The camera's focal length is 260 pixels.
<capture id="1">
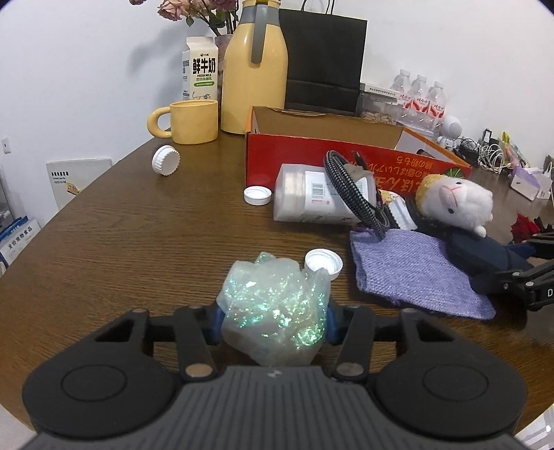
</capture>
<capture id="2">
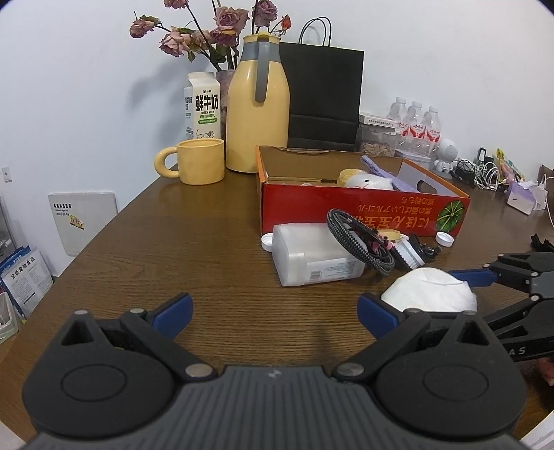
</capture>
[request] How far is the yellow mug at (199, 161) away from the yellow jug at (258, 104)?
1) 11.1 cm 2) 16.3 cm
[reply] 2) 16.3 cm
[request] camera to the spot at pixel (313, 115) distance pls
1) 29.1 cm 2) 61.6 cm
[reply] 2) 61.6 cm
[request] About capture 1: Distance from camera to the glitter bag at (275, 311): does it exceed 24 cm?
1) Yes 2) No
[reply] 2) No
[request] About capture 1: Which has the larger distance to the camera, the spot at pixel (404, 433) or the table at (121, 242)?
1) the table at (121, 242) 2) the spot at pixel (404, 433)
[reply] 1) the table at (121, 242)
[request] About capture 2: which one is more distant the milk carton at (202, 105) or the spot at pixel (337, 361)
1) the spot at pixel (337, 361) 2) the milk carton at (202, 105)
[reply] 2) the milk carton at (202, 105)
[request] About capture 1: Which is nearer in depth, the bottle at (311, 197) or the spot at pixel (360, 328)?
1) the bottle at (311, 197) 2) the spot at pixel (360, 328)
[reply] 2) the spot at pixel (360, 328)
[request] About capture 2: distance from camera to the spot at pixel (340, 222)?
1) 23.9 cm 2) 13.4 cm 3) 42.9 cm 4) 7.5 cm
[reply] 1) 23.9 cm
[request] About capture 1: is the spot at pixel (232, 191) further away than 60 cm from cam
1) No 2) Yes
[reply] 1) No
